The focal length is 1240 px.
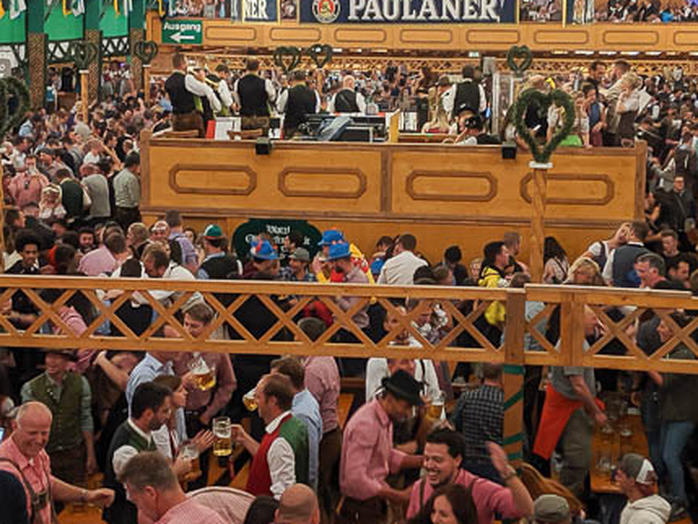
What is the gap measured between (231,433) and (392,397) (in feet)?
2.58

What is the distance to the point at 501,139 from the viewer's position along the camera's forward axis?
40.1 feet

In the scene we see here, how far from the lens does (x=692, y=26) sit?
27.2 metres

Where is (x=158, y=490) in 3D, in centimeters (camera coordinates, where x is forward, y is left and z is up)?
(430, 66, -79)

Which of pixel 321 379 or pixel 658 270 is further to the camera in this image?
pixel 658 270

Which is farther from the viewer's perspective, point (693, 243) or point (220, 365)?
point (693, 243)

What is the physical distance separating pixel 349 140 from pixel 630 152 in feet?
9.02

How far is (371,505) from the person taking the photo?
5628 mm

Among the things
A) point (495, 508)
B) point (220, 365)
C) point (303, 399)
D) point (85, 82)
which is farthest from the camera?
point (85, 82)

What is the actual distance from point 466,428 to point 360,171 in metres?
6.35

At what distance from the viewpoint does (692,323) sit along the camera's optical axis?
5.35 meters

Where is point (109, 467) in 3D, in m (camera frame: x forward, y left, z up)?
(5.84, 1.12, -0.96)

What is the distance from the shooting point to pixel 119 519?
18.2ft

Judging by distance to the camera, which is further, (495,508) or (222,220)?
(222,220)

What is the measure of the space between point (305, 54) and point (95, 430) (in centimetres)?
1605

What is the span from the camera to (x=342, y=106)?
1598 cm

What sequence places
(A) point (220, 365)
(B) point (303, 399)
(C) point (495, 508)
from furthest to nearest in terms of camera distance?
(A) point (220, 365)
(B) point (303, 399)
(C) point (495, 508)

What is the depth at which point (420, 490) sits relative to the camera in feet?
16.0

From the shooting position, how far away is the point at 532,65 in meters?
22.6

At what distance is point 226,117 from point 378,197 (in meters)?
1.85

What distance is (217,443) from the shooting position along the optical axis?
18.0 feet

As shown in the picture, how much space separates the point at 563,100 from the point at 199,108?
577 cm

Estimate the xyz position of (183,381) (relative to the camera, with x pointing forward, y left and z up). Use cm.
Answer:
(619, 83, -59)
